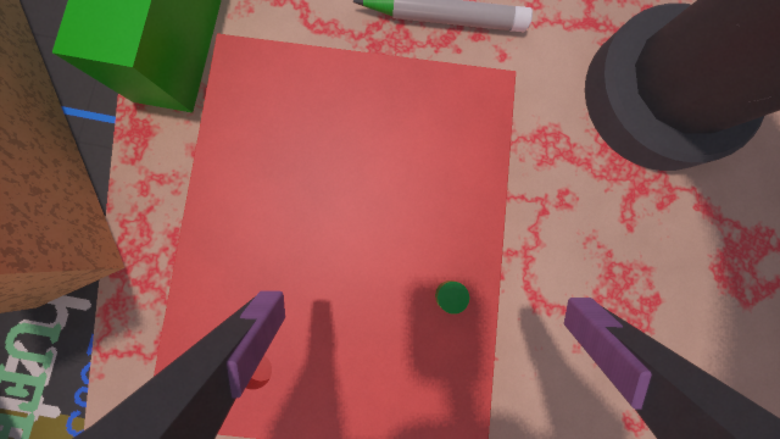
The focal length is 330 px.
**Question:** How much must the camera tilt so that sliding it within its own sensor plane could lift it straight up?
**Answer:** 84 degrees.

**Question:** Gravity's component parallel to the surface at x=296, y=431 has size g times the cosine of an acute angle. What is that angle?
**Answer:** 90 degrees.

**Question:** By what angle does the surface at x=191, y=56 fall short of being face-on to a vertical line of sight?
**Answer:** 90 degrees.

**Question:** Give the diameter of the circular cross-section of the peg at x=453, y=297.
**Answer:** 1.5 centimeters.

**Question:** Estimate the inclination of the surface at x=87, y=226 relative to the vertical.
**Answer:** 0 degrees.

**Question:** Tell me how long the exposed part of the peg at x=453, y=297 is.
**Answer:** 0.7 centimeters.

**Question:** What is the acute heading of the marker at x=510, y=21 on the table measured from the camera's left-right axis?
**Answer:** 5 degrees.

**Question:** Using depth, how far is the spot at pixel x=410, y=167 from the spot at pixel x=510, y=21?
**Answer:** 10.4 centimeters.

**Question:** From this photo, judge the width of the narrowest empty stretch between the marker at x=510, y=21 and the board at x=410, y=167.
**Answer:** 3.1 centimeters.

